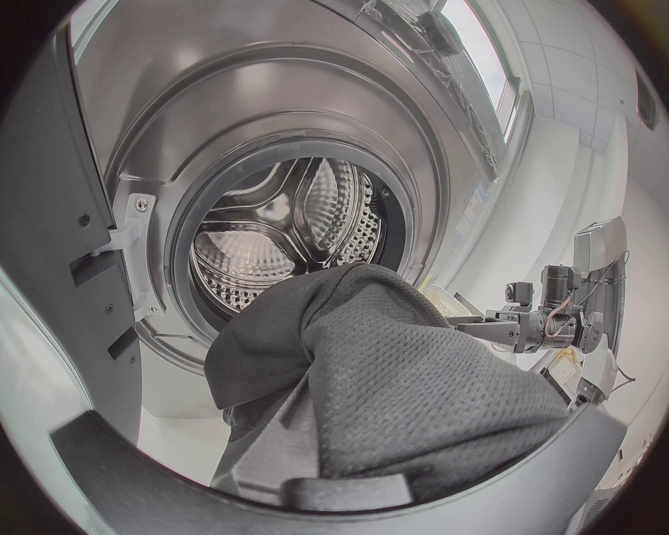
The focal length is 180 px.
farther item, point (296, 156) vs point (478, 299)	point (478, 299)
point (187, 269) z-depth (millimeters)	141
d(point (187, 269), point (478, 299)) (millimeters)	2488
